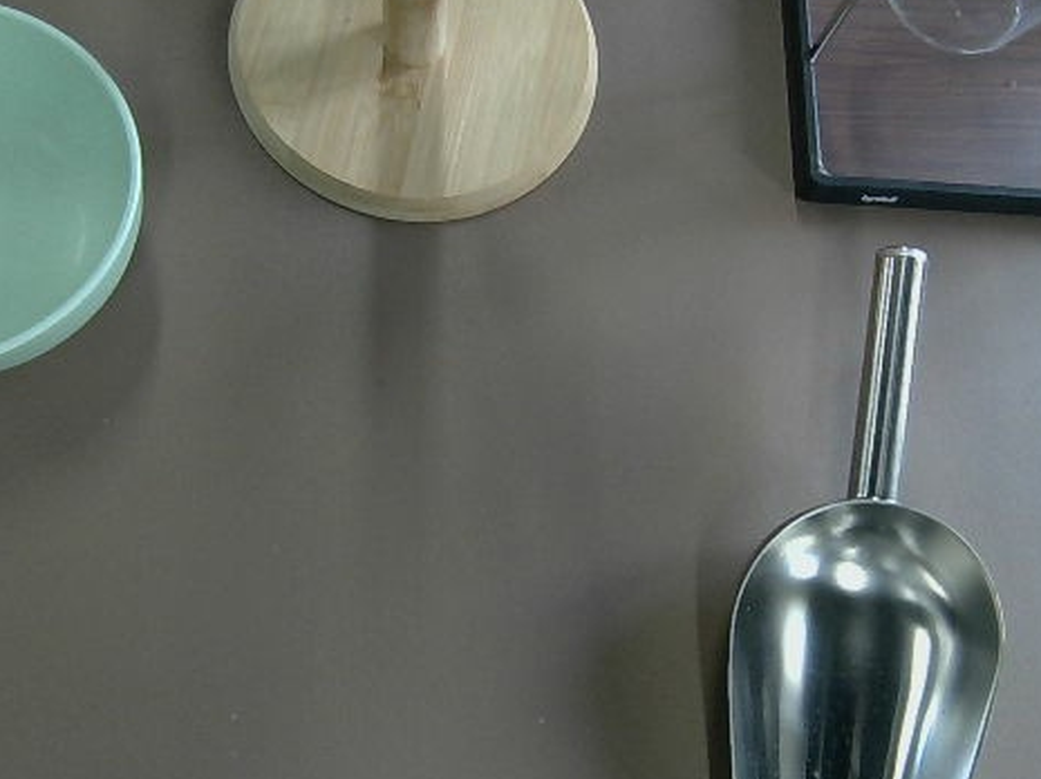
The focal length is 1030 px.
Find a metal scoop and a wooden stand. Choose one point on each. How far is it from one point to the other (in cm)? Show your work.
Metal scoop: pixel (865, 641), depth ≈ 37.0 cm
Wooden stand: pixel (417, 54), depth ≈ 40.9 cm
Difference across the image ≈ 27.7 cm
Depth difference = 40.9 - 37.0 = 3.9 cm
Total distance = √(difference across the image² + depth difference²) = √(27.7² + 3.9²) = 28.0 cm
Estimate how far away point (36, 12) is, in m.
0.413
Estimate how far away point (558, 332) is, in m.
0.409
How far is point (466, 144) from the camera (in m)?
0.413
